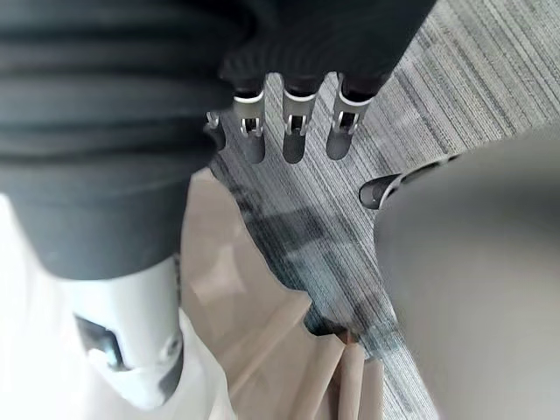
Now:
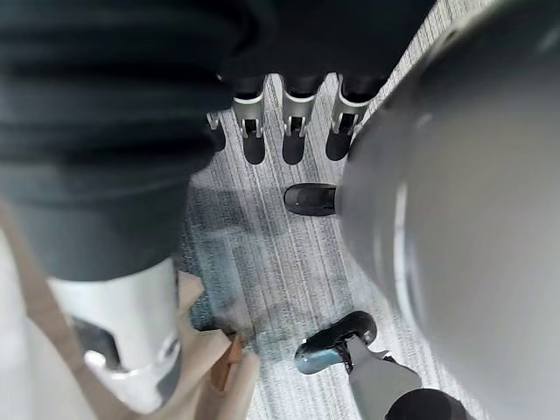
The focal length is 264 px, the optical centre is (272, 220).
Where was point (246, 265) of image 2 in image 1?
[339, 267]
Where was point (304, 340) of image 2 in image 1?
hidden
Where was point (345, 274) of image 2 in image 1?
hidden
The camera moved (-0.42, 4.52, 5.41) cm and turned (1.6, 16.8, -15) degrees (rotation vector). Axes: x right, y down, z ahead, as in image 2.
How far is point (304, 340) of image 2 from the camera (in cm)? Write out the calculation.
Same point in image 1: hidden, so can't triangulate
Depth ≈ 62.1 cm
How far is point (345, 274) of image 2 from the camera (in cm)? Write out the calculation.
Same point in image 1: hidden, so can't triangulate
Depth ≈ 60.8 cm
